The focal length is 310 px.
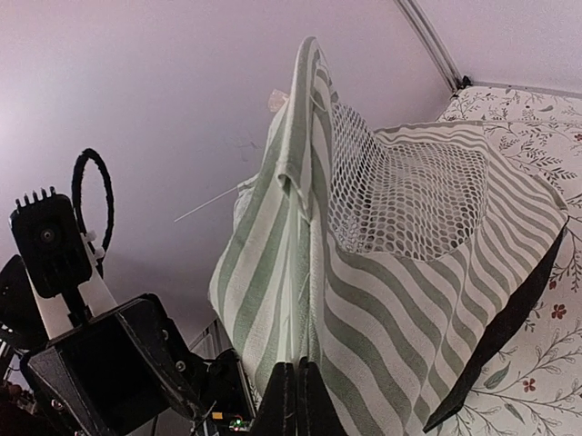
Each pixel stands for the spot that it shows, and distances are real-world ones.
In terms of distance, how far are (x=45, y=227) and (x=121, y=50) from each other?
43.2 cm

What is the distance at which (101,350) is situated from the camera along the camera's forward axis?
13.3cm

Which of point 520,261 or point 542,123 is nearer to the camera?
point 520,261

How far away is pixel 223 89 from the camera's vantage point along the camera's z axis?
0.49 m

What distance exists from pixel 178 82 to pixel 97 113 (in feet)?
0.49

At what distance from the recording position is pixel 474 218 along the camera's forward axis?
314 mm

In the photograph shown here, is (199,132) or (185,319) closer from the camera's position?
(199,132)

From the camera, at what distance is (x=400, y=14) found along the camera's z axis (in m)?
0.53

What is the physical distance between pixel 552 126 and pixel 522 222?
0.632 feet

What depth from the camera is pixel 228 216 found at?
0.58 m

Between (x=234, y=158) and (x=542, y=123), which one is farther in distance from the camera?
(x=234, y=158)

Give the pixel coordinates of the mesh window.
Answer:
(401, 195)

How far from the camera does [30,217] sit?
0.372 feet

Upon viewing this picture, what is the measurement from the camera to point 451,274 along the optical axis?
0.27 m

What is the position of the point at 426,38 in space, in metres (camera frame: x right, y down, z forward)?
(0.289, -0.381, 0.549)

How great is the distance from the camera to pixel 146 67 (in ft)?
1.43

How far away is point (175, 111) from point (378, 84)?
39.6cm

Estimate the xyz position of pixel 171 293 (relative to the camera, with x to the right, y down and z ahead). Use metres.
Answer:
(-0.254, 0.163, 0.605)
